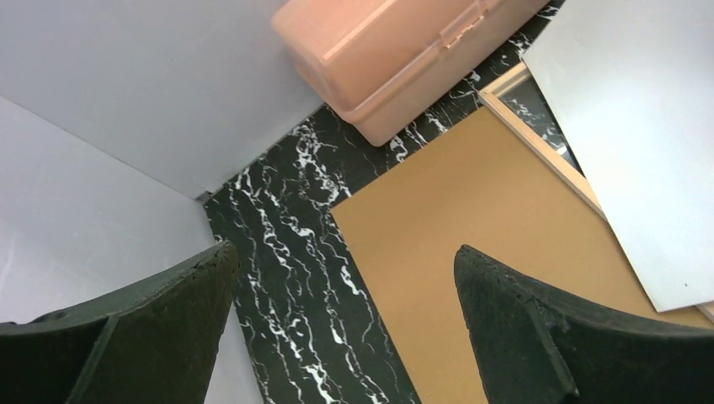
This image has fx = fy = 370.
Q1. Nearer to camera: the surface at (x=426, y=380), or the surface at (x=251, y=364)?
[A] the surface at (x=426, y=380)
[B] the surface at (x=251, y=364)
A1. A

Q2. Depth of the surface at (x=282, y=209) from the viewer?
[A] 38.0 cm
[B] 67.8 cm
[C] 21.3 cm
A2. B

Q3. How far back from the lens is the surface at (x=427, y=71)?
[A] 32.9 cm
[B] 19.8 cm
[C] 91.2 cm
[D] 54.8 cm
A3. D

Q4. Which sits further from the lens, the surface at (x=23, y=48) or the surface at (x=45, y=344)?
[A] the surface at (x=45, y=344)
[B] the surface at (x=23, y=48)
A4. B

